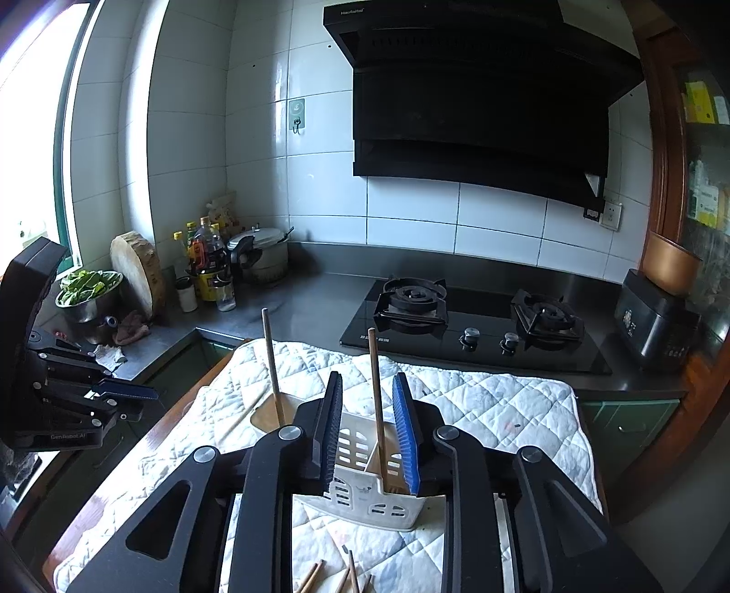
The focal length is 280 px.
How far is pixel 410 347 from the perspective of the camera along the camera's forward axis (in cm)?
66.9

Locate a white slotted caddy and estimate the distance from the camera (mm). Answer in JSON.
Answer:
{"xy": [365, 502], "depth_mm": 245}

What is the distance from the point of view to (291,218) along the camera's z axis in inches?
42.84

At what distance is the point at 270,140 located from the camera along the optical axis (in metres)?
0.952

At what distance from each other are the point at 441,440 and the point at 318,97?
3.777 ft

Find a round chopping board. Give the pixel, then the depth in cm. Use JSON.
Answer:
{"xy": [137, 269], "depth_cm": 63.4}

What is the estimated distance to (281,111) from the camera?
0.885m

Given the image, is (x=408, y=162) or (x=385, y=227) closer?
(x=408, y=162)

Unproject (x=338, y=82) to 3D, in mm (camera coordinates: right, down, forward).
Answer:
(-95, -846, 788)

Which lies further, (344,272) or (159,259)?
(344,272)

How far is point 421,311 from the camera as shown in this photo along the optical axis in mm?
779

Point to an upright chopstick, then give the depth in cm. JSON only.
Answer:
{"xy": [378, 411], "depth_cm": 26.1}

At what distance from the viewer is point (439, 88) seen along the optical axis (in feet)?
2.126

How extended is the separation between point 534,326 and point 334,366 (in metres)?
0.562

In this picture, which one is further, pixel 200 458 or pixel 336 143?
pixel 336 143

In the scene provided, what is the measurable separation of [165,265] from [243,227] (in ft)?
1.335

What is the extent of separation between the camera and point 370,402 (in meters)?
0.475

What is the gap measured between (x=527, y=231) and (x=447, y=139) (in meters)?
0.433

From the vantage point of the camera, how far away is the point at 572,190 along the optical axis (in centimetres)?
68.9

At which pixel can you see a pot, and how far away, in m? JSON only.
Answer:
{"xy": [263, 256], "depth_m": 0.945}

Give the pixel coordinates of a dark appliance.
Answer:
[653,324]

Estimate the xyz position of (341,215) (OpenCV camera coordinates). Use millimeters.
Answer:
(-86, -364, 1032)
